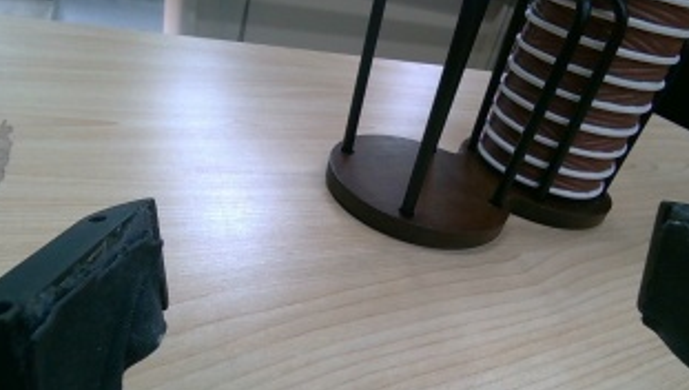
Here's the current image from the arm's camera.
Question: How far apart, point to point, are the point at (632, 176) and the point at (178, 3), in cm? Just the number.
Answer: 154.4

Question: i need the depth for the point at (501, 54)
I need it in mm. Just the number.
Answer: 304

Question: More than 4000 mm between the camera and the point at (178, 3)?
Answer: No

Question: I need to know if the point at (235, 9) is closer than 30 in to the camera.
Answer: No

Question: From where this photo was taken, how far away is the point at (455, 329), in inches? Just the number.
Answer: 7.7

